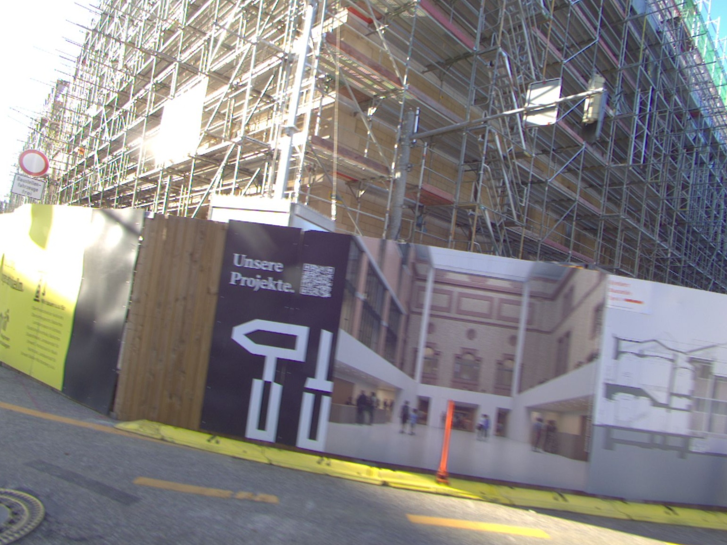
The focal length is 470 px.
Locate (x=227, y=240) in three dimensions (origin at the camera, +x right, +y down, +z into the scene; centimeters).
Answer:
(-131, -30, 446)

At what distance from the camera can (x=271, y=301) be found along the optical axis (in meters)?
4.36

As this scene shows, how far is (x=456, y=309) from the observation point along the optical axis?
4.36 m

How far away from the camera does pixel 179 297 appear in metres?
4.46

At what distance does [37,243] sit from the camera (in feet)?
18.1

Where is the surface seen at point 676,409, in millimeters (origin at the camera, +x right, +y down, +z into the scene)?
(2959, 1257, 4477)

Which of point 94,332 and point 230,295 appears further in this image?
point 94,332

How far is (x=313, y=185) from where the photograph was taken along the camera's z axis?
1196 centimetres

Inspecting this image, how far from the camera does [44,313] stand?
5237 mm

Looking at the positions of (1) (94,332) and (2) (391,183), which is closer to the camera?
(1) (94,332)

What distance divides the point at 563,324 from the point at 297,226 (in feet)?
8.79

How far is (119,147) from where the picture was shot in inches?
795

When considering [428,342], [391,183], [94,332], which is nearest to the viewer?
[428,342]

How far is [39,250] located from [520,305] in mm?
5484

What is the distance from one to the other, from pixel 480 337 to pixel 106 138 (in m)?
24.5

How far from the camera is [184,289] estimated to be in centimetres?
447

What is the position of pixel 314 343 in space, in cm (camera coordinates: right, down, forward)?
(-45, 64, 428)

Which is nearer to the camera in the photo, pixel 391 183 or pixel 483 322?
pixel 483 322

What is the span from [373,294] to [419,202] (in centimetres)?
916

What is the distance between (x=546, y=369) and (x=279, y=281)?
2611 mm

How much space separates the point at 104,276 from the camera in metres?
4.72

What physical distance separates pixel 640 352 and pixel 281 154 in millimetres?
4073

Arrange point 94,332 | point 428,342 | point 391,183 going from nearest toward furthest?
point 428,342 < point 94,332 < point 391,183
